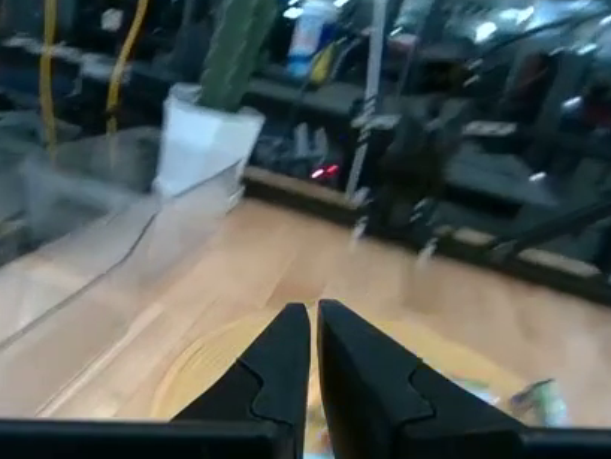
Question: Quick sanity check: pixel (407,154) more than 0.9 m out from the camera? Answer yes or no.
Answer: No.

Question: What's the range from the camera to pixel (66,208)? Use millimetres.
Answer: About 455 mm from the camera.

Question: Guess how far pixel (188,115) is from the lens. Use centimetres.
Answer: It's roughly 64.9 cm from the lens.

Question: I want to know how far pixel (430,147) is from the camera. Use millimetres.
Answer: It's roughly 604 mm from the lens.

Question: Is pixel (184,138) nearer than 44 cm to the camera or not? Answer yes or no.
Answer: No.

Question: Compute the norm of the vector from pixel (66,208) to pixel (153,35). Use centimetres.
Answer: About 380.1 cm.

